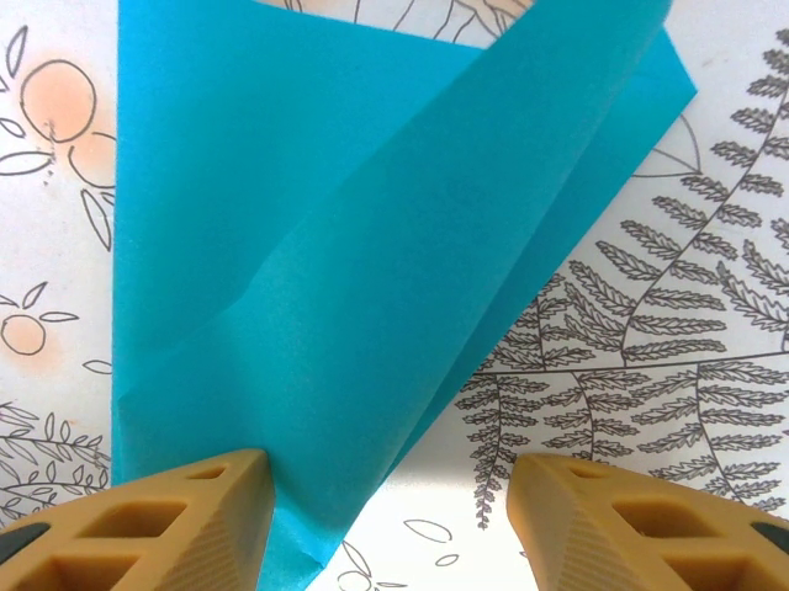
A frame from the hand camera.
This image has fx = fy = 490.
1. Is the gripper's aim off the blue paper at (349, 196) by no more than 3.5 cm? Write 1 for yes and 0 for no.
0
